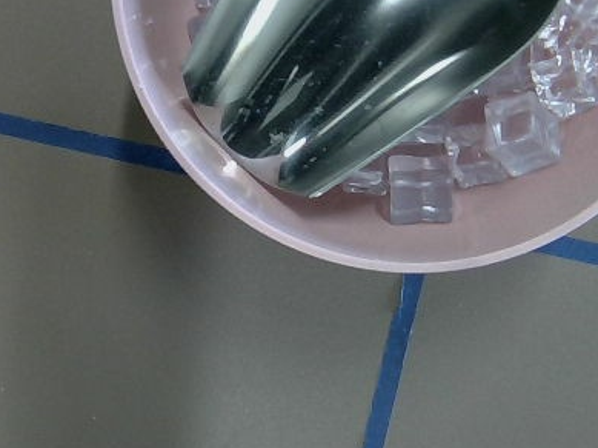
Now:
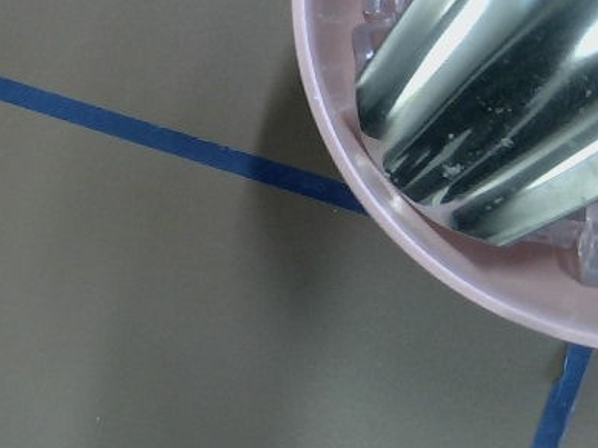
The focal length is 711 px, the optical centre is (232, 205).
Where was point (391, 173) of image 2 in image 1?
[226, 140]
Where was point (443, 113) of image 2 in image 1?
[261, 89]
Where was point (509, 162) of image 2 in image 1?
[319, 125]
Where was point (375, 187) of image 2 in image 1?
[205, 155]
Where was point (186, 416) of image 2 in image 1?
[83, 377]
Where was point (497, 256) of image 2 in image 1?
[320, 208]
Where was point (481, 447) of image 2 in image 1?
[340, 373]
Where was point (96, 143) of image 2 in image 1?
out of view
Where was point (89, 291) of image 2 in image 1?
out of view
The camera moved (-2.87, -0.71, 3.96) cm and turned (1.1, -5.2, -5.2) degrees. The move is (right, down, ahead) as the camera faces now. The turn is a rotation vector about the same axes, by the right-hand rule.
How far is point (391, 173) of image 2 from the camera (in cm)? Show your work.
Match in image 1: (226, 140)
Lens distortion: small
Corrected for the turn = (226, 140) rotated by (-1.1, 5.2, 5.2) degrees = (296, 156)
Disparity in x = 296 − 391 = -95 px
Pixels from centre = 296 − 232 = 64 px
Depth = (focal length × move right − pixels from centre × move ahead) / disparity = (711 × (-2.87) − 64 × 3.96) / (-95) = (-2040.57 − 253.44) / (-95) = -2294.01 / (-95) = 24.1 cm
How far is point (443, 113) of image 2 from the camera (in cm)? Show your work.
Match in image 1: (261, 89)
Lens distortion: small
Corrected for the turn = (261, 89) rotated by (-1.1, 5.2, 5.2) degrees = (336, 108)
Disparity in x = 336 − 443 = -107 px
Pixels from centre = 336 − 232 = 104 px
Depth = (focal length × move right − pixels from centre × move ahead) / disparity = (711 × (-2.87) − 104 × 3.96) / (-107) = (-2040.57 − 411.84) / (-107) = -2452.41 / (-107) = 22.9 cm
